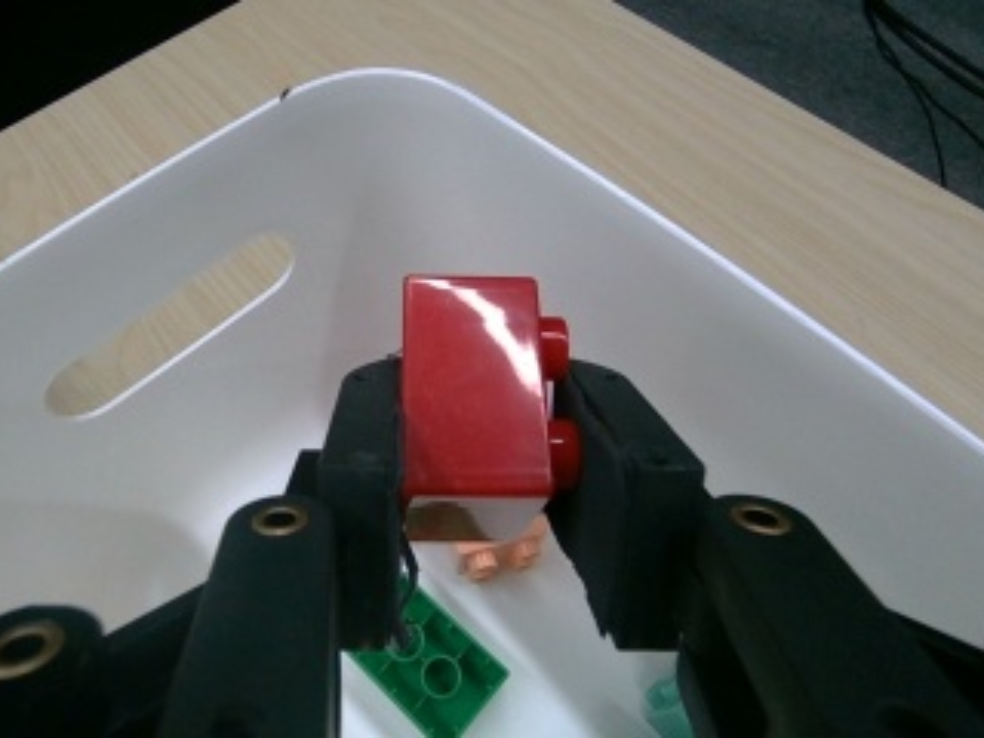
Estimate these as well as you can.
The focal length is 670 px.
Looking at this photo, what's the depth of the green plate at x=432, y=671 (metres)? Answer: 0.216 metres
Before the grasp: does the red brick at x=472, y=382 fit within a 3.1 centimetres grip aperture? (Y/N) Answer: Y
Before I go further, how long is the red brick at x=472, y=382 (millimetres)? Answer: 40 millimetres
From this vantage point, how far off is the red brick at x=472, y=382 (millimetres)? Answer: 94 millimetres
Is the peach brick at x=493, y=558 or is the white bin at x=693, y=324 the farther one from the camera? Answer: The peach brick
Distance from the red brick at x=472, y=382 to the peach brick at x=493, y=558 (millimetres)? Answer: 163 millimetres
